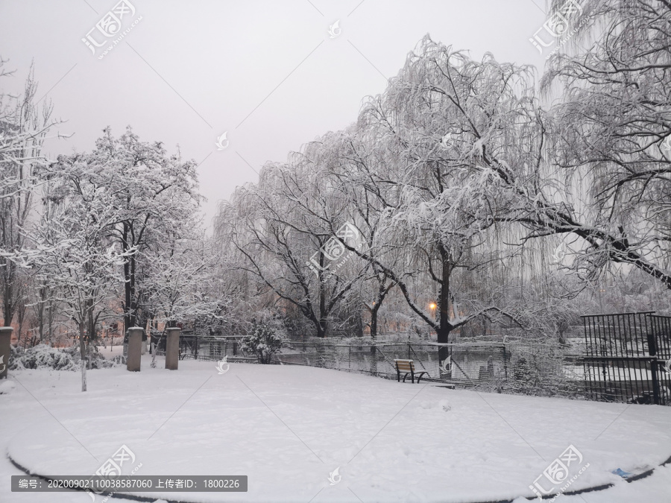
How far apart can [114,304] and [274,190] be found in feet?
73.2

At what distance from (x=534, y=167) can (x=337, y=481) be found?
9677mm

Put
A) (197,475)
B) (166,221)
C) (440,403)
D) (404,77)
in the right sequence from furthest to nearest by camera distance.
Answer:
(166,221) → (404,77) → (440,403) → (197,475)

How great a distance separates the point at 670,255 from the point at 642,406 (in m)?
3.48

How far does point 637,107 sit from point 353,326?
1770cm

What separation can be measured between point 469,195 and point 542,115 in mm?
3278

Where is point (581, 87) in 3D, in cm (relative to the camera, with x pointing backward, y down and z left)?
(-1010, -381, -570)

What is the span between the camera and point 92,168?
1848 cm

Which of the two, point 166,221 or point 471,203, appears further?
point 166,221

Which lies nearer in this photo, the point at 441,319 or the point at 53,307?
the point at 441,319

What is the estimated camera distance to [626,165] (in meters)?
9.59

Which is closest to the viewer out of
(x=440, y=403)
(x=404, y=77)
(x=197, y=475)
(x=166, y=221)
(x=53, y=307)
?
(x=197, y=475)

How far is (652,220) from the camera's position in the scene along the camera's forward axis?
895 cm

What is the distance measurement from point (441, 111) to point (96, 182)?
1460 cm

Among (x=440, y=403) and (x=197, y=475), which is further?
(x=440, y=403)

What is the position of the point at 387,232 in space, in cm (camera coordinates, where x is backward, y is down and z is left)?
(-1262, -56, -150)

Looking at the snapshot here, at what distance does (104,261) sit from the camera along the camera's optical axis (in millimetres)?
12266

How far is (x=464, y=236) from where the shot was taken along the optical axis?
1221cm

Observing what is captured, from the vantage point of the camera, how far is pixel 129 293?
68.4 ft

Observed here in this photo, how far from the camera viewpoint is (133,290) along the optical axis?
2159cm

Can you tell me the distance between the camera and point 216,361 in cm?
2133

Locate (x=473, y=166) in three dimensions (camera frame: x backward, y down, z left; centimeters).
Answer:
(-1113, -218, -352)

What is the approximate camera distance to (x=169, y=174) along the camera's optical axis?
20.9 meters
